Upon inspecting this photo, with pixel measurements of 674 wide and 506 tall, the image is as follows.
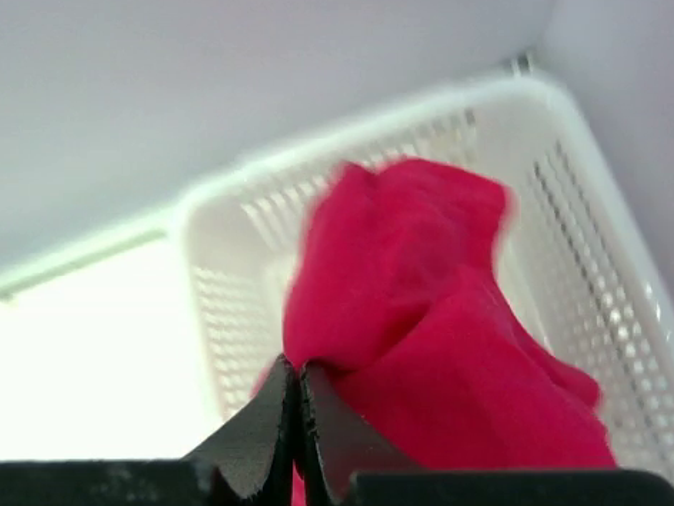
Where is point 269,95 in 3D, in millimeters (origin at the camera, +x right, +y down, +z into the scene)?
(-48, -109, 394)

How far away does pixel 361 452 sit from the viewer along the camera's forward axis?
82 mm

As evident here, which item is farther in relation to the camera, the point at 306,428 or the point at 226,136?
the point at 226,136

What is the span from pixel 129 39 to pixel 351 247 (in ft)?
0.707

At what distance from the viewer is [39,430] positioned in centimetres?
43.9

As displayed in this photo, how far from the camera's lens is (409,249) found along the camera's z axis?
16.5 cm

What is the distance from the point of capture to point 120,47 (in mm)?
308

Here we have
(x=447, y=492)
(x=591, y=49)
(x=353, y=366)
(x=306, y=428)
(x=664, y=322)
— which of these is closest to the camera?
(x=447, y=492)

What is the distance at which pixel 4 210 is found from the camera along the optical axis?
41.5cm

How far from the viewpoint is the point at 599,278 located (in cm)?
34.9

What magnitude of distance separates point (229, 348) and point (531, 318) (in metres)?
0.216

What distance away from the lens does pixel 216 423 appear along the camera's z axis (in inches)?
12.54

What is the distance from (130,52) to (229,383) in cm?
20.0

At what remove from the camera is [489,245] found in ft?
0.602

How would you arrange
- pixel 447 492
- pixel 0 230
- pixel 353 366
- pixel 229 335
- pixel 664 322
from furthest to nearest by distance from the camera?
pixel 0 230 → pixel 229 335 → pixel 664 322 → pixel 353 366 → pixel 447 492

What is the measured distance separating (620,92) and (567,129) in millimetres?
70

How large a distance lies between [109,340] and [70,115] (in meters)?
0.191

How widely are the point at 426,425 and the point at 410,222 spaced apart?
0.193 feet

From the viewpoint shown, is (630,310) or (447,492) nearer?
(447,492)

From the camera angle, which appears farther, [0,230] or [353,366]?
[0,230]

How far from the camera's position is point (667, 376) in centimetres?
30.9

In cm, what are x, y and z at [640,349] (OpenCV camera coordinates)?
(17.3, 5.5, 32.7)

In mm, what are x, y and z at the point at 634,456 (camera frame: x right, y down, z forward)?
(188, 129, 357)
